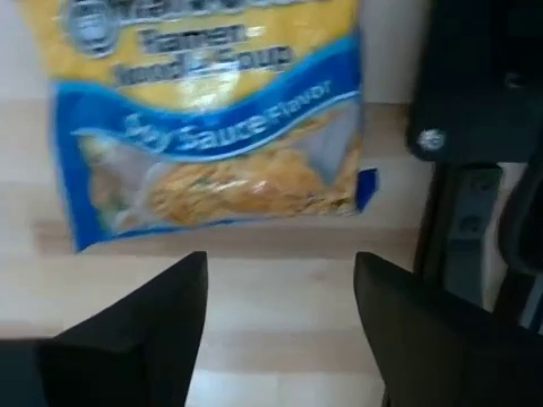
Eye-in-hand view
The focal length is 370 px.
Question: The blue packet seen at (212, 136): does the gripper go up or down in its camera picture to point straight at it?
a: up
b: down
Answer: a

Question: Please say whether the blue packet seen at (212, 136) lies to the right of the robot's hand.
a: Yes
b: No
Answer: b

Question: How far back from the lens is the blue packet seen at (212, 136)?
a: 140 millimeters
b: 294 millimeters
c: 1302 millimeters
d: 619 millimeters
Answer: a

